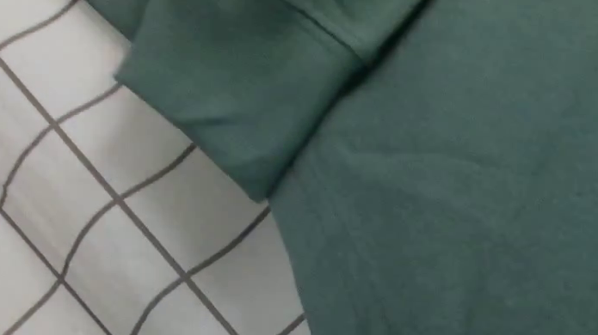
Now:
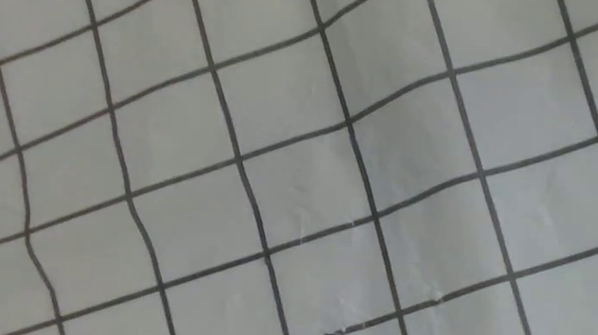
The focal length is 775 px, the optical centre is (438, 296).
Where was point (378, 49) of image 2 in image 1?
[116, 275]
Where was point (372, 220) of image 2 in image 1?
out of view
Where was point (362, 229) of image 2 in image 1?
out of view
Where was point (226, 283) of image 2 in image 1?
out of view
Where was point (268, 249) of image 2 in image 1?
out of view
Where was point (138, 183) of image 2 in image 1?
out of view
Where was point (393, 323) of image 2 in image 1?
out of view
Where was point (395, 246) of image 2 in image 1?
out of view
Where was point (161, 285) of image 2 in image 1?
out of view
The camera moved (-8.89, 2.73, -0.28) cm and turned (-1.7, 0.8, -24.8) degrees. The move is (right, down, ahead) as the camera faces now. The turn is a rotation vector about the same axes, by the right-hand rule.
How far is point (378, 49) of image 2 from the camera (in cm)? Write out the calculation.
Match in image 1: (116, 275)
Lens distortion: small
Corrected for the turn = (116, 275) rotated by (1.7, -0.8, 24.8) degrees = (146, 116)
Parallax in x = 146 − 378 = -232 px
Pixels from centre = 146 − 438 = -292 px
Depth = (focal length × move right − pixels from centre × move ahead) / parallax = (775 × (-8.89) − (-292) × (-0.28)) / (-232) = (-6889.75 − 81.76) / (-232) = -6971.51 / (-232) = 30.0 cm
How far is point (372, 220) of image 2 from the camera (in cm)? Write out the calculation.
Match in image 1: out of view, so can't triangulate
Estimated depth ≈ 30.8 cm
